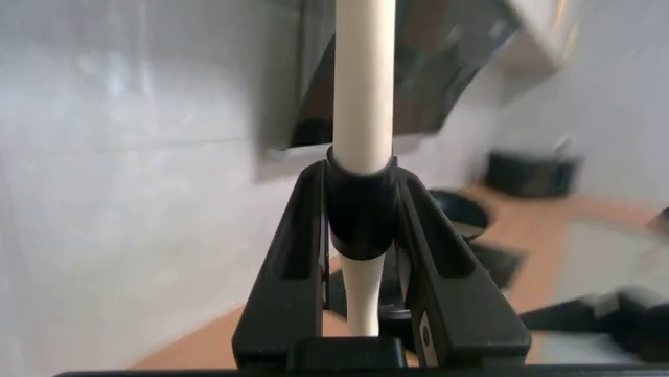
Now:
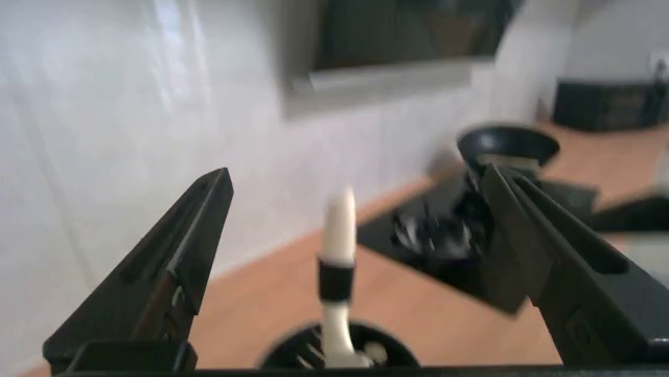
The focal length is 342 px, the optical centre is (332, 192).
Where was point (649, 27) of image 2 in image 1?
[556, 114]
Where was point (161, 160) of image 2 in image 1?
[131, 220]
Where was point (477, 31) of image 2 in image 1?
[427, 110]
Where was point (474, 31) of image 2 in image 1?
[425, 110]
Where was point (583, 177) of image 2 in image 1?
[512, 240]
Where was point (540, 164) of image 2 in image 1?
[481, 232]
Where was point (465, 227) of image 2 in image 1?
hidden
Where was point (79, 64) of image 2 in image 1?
[63, 126]
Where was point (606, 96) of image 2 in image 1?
[527, 168]
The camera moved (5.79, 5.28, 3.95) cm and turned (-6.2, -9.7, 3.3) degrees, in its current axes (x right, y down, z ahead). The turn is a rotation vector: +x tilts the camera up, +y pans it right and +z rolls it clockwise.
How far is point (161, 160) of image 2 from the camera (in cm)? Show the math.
Same point in image 1: (131, 220)
Lens distortion: small
With the camera's turn undone = (131, 220) rotated by (6.2, 9.7, -3.3) degrees = (204, 191)
Shift in x = 204 - 161 = 43 px
Pixels from centre = 204 - 332 = -128 px
Depth = (focal length * move right - pixels from centre * move ahead) / shift = (342 * 5.79 - (-128) * 3.95) / 43 = (1980.18 - (-505.6)) / 43 = 2485.78 / 43 = 57.8 cm
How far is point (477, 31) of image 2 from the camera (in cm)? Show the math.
Same point in image 1: (427, 110)
Lens distortion: small
With the camera's turn undone = (427, 110) rotated by (6.2, 9.7, -3.3) degrees = (491, 55)
Shift in y = 55 - 31 = 24 px
Pixels from centre = 55 - 192 = -137 px
Depth = (focal length * move down - pixels from centre * move ahead) / shift = (342 * 5.28 - (-137) * 3.95) / 24 = (1805.76 - (-541.15)) / 24 = 2346.91 / 24 = 97.8 cm
